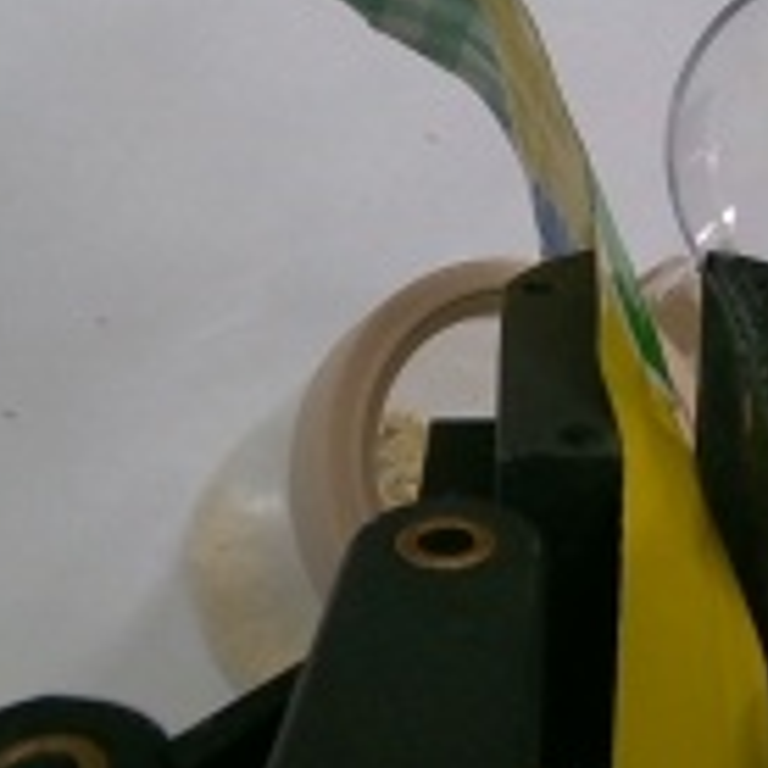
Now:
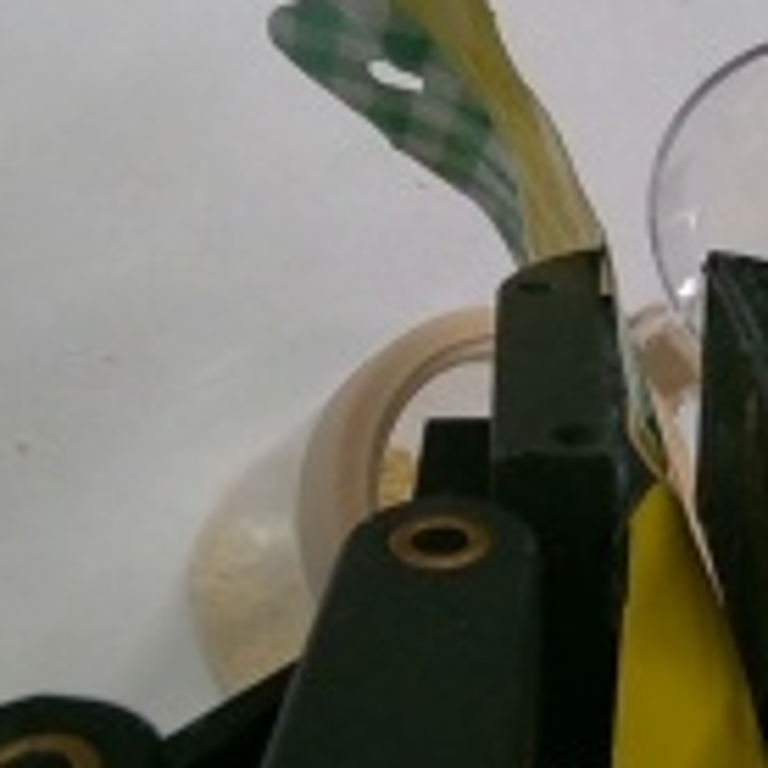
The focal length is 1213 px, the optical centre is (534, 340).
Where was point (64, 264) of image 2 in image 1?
[50, 222]
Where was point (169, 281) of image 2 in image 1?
[162, 239]
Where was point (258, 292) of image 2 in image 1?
[256, 250]
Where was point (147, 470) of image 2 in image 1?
[140, 437]
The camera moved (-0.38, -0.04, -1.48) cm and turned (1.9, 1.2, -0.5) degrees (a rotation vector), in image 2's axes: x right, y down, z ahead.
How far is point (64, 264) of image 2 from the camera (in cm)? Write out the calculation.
Match in image 1: (50, 222)
Lens distortion: small
With the camera's turn undone = (50, 222) rotated by (-1.9, -1.2, 0.5) degrees = (23, 257)
Parallax in x = 23 - 64 = -41 px
Pixels from centre = 23 - 534 = -511 px
Depth = (focal length * move right - pixels from centre * move ahead) / parallax = (1213 * (-0.38) - (-511) * (-1.48)) / (-41) = (-460.94 - 756.28) / (-41) = -1217.22 / (-41) = 29.7 cm
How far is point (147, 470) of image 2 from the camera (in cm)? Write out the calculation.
Match in image 1: (140, 437)
Lens distortion: small
With the camera's turn undone = (140, 437) rotated by (-1.9, -1.2, 0.5) degrees = (109, 475)
Parallax in x = 109 - 147 = -38 px
Pixels from centre = 109 - 534 = -425 px
Depth = (focal length * move right - pixels from centre * move ahead) / parallax = (1213 * (-0.38) - (-425) * (-1.48)) / (-38) = (-460.94 - 629) / (-38) = -1089.94 / (-38) = 28.7 cm
